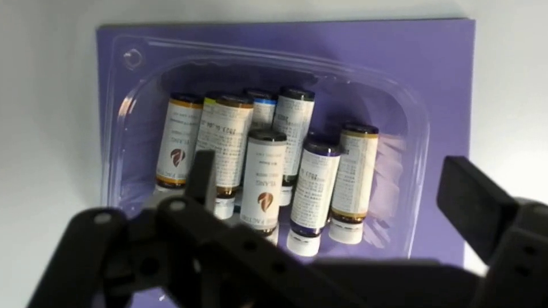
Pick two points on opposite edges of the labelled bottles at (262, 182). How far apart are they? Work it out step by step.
Physical span ≈ 2.4 cm
Endpoints: (243, 181), (281, 184)
Span in pixels = √((281 - 243)² + (184 - 181)²) = 38 px
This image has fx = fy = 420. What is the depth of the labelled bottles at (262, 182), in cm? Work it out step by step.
Depth = focal length × physical span / span in pixels = 420 × 2.4 / 38 = 26.5 cm
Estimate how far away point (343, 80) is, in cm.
28.6
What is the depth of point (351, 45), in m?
0.283
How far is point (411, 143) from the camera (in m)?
0.285
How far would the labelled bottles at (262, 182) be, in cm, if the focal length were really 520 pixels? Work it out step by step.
Depth = focal length × physical span / span in pixels = 520 × 2.4 / 38 = 32.8 cm
